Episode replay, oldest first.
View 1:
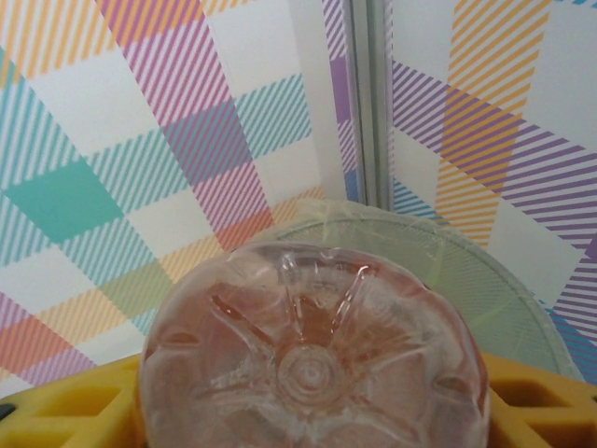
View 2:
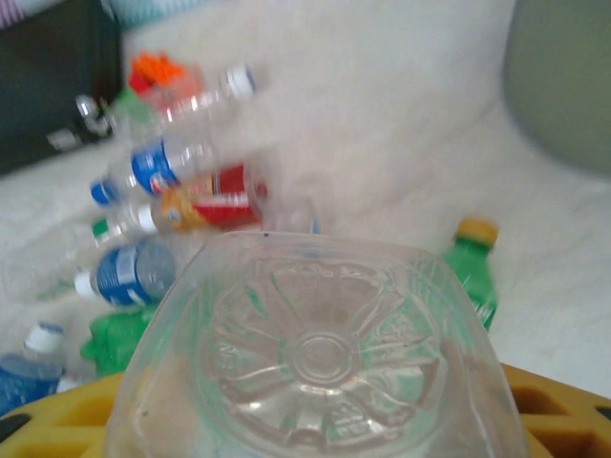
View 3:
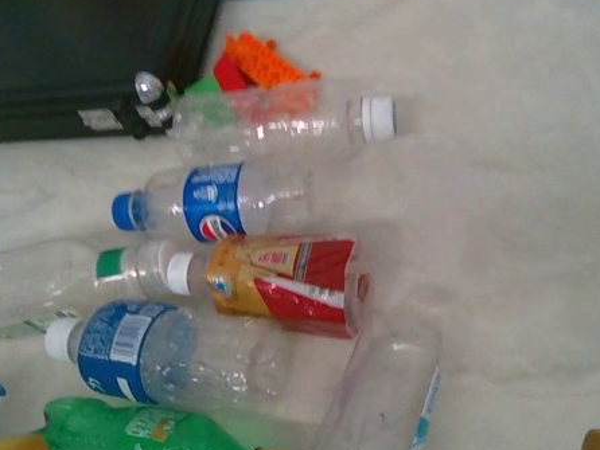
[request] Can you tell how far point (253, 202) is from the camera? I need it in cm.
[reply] About 35.3 centimetres.
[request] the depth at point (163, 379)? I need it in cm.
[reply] About 30.5 centimetres.
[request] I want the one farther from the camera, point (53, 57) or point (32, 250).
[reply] Point (53, 57).
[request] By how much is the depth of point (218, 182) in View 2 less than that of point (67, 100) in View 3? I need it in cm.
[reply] 9.1 centimetres.
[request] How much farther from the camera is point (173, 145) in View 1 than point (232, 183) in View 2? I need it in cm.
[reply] 7.7 centimetres.
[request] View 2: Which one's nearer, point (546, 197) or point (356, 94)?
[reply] Point (546, 197).
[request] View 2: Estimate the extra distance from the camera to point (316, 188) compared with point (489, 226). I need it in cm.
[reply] About 8.6 centimetres.
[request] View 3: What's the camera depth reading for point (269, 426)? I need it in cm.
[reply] About 32.8 centimetres.
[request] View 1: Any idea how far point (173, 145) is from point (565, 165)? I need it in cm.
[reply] About 38.3 centimetres.
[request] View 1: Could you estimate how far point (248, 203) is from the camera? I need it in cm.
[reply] About 52.3 centimetres.
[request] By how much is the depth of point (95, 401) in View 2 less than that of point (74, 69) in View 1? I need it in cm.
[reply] 27.2 centimetres.
